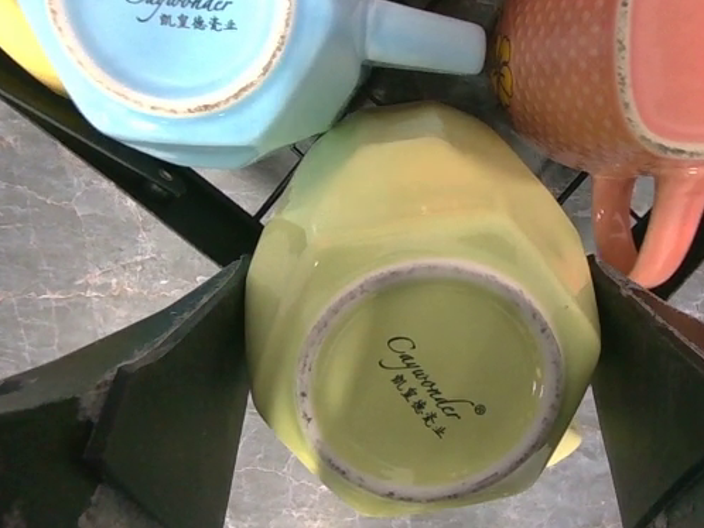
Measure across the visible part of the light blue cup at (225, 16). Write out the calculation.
True size: about 9.5 cm
Edge pixels: (26, 16), (443, 16)
Size in pixels = 443 - 26 = 417 px
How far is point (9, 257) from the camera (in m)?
0.260
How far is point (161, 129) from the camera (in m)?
0.123
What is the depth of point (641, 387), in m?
0.104
